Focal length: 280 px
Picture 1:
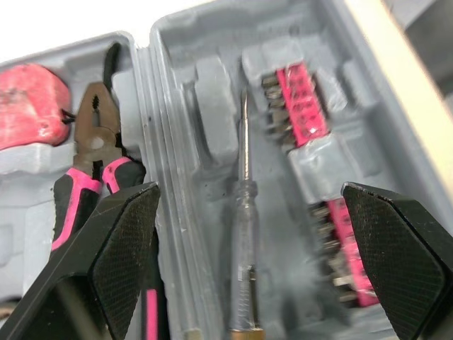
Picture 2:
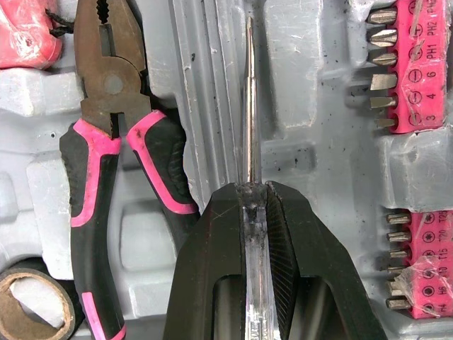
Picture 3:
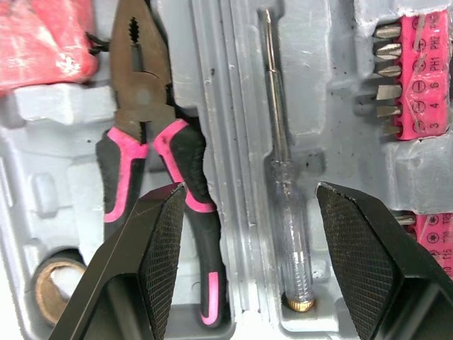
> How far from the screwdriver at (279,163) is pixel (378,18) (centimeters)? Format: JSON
{"estimate_cm": 6.8}
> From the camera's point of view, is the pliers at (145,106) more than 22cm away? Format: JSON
{"estimate": false}
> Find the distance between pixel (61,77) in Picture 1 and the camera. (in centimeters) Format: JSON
{"estimate_cm": 18.0}
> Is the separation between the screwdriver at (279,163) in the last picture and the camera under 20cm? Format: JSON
{"estimate": true}
